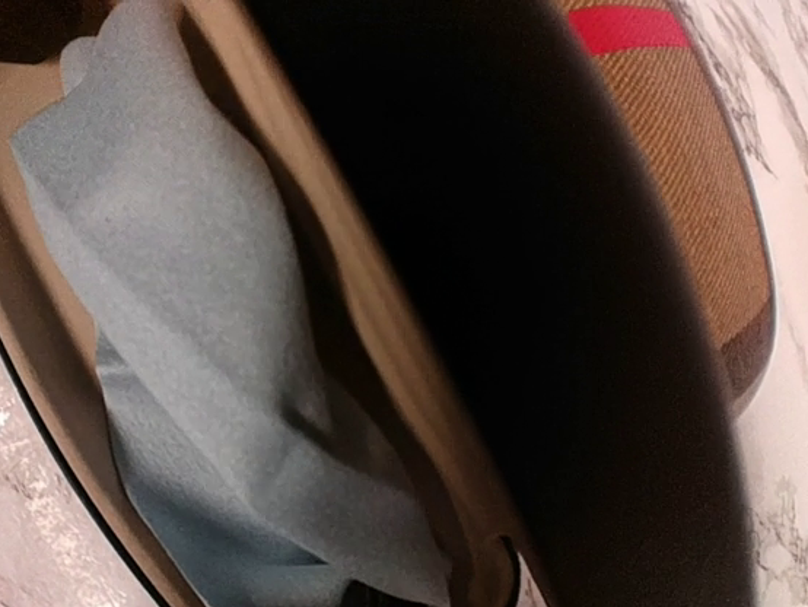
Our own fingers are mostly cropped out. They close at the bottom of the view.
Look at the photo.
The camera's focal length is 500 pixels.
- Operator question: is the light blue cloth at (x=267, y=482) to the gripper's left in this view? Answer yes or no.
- Yes
